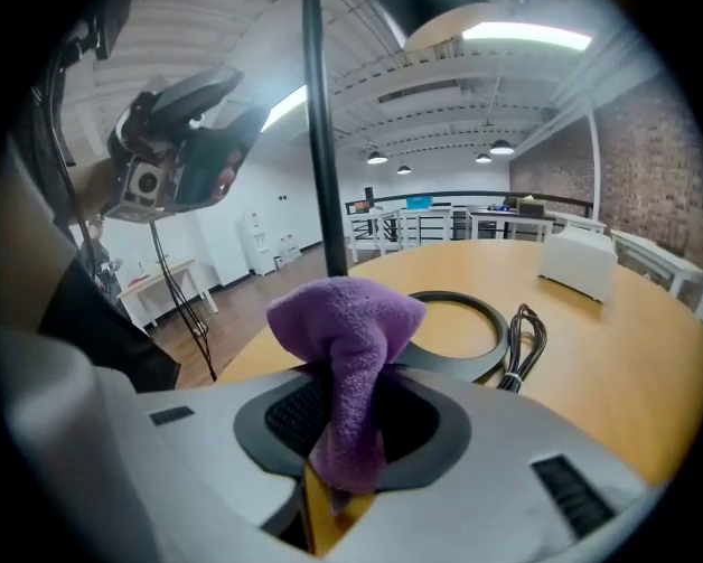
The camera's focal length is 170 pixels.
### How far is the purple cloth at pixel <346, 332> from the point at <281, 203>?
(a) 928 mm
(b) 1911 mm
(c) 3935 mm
(c)

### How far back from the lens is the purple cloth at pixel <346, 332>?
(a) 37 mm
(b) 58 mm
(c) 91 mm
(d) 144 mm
(c)

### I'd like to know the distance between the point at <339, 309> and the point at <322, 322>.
13 mm.

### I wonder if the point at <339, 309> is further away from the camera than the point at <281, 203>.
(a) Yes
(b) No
(b)

